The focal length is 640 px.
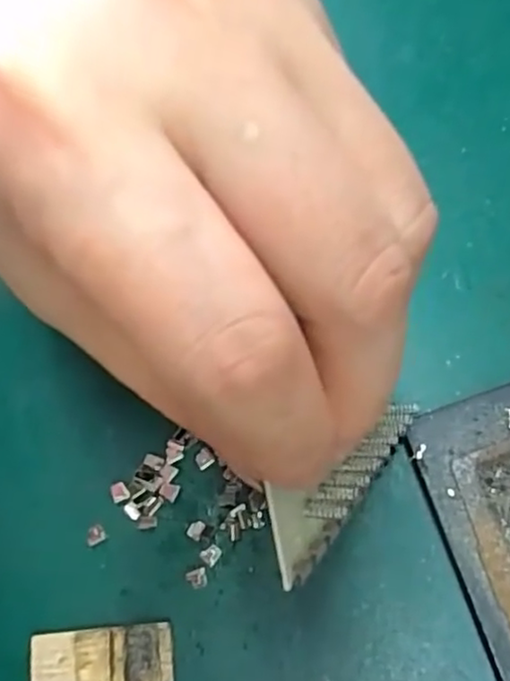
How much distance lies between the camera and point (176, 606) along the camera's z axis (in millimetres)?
190

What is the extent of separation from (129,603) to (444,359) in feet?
0.400

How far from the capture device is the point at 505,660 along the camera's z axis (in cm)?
16.3

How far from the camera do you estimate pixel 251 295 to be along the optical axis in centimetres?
9.1

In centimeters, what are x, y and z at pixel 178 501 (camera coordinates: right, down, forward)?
(-2.2, 5.0, 19.8)

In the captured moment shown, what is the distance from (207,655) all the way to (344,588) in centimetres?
4.4

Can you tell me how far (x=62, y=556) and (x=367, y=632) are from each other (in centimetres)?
9.4

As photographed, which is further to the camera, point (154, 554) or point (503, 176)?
point (503, 176)

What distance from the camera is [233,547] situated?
0.192 m

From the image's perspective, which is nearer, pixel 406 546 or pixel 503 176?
pixel 406 546

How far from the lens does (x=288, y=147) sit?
3.76 inches

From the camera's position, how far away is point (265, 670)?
18.2 centimetres

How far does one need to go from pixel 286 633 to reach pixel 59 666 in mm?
65

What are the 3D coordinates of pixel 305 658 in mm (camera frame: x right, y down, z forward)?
(15, 93, 181)

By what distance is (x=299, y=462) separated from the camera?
0.108 metres

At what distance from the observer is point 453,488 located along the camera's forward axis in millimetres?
178

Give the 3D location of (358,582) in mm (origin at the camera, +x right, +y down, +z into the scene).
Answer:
(31, 73, 185)

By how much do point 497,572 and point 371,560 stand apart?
3.8 cm

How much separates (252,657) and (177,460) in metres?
0.062

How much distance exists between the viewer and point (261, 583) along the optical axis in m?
0.189
